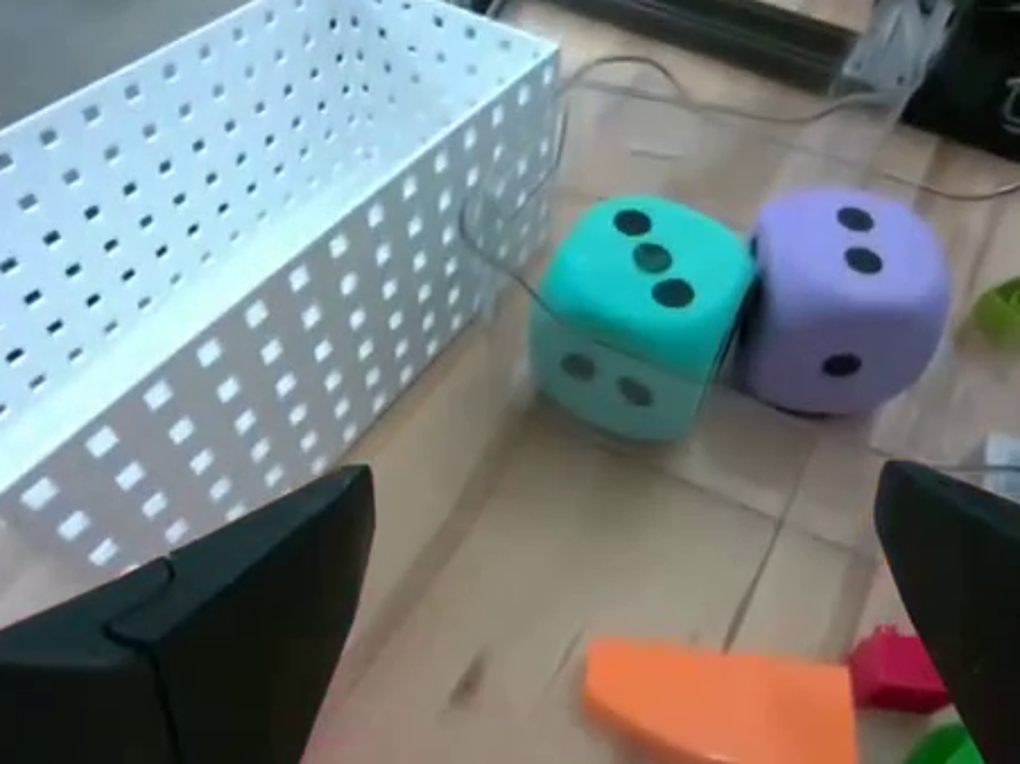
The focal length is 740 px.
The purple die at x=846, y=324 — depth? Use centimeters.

It's about 31.4 centimeters away.

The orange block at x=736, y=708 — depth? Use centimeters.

It's about 25.3 centimeters away.

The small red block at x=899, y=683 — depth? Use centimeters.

It's about 26.2 centimeters away.

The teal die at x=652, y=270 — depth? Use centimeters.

It's about 30.9 centimeters away.

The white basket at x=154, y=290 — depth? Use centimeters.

It's about 37.1 centimeters away.

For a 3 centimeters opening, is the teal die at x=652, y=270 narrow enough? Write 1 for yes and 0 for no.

0

